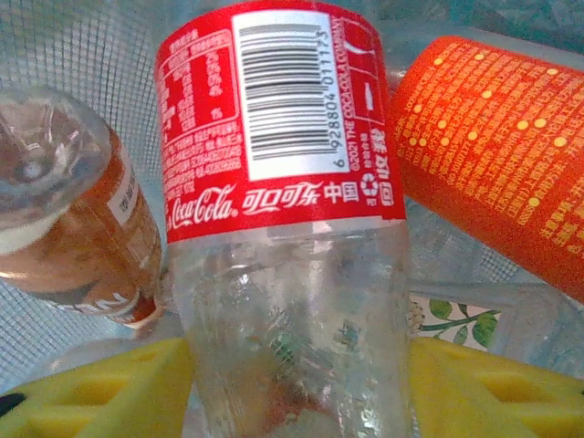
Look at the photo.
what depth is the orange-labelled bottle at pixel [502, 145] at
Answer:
3 inches
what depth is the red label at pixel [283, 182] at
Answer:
3 inches
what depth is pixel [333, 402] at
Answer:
3 inches
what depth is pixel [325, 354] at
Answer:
3 inches
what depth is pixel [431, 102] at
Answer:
4 inches
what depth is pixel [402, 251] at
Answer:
3 inches
